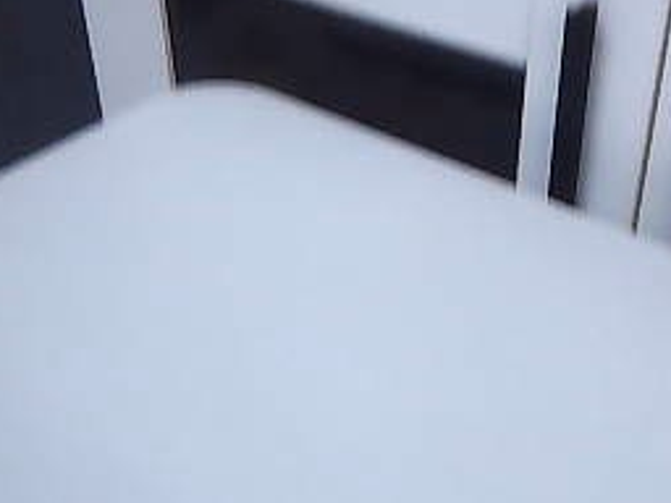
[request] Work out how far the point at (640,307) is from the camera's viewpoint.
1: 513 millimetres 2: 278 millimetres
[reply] 1
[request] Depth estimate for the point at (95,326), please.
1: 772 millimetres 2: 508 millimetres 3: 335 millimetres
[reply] 2
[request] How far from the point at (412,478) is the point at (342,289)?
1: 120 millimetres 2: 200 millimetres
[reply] 1
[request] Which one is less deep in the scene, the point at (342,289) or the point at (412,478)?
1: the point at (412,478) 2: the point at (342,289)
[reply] 1
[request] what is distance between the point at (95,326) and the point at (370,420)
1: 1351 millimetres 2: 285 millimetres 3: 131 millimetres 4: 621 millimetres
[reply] 3
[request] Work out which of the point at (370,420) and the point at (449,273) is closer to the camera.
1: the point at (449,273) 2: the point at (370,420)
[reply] 2
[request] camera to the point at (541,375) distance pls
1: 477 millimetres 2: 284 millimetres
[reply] 1
